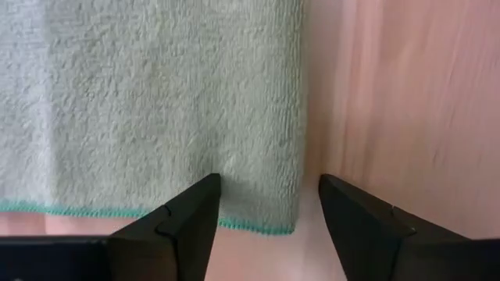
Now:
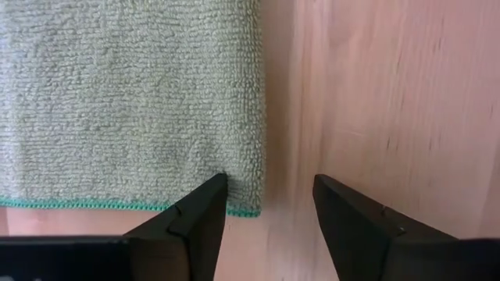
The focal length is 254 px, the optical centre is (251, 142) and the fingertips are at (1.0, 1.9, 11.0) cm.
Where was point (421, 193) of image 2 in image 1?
[467, 203]
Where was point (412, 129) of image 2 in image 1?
[462, 140]
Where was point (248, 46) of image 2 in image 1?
[293, 61]
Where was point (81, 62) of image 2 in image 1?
[119, 74]
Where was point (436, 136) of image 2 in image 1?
[486, 147]
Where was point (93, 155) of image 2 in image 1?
[127, 167]
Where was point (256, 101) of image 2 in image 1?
[299, 118]
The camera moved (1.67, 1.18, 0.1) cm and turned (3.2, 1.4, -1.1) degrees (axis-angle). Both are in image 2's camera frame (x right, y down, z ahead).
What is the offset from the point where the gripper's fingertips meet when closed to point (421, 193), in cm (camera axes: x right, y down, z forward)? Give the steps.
Match in image 1: (467, 203)
Lens distortion: small
With the camera's turn undone = (467, 203) rotated by (-3.2, -1.4, 1.1) degrees = (458, 221)
Disparity in x = 458 - 421 = 37 px
Pixels from centre = 458 - 251 = 207 px
Depth = (focal length * move right - pixels from centre * move ahead) / disparity = (254 * 1.67 - 207 * 0.1) / 37 = (424.18 - 20.7) / 37 = 403.48 / 37 = 10.9 cm
Right of the camera = (x - centre x) * depth / focal length = (421 - 251) * 10.9 / 254 = 7.3 cm
Down from the camera = (y - centre y) * depth / focal length = (193 - 142) * 10.9 / 254 = 2.2 cm
Offset = (right, down, depth) - fingertips = (7.3, 2.2, 10.9) - (1.0, 1.9, 11.0) = (6.3, 0.3, -0.1) cm
Is that point where the fingertips would close? no
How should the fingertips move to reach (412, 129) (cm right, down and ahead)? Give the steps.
Match in image 1: (462, 140)
Lens distortion: small
With the camera's turn undone = (462, 140) rotated by (-3.2, -1.4, 1.1) degrees = (452, 158)
Disparity in x = 452 - 412 = 40 px
Pixels from centre = 452 - 251 = 201 px
Depth = (focal length * move right - pixels from centre * move ahead) / disparity = (254 * 1.67 - 201 * 0.1) / 40 = (424.18 - 20.1) / 40 = 404.08 / 40 = 10.1 cm
Right of the camera = (x - centre x) * depth / focal length = (412 - 251) * 10.1 / 254 = 6.4 cm
Down from the camera = (y - centre y) * depth / focal length = (129 - 142) * 10.1 / 254 = -0.5 cm
Offset = (right, down, depth) - fingertips = (6.4, -0.5, 10.1) - (1.0, 1.9, 11.0) = (5.4, -2.4, -0.9) cm
Is that point where the fingertips would close? no
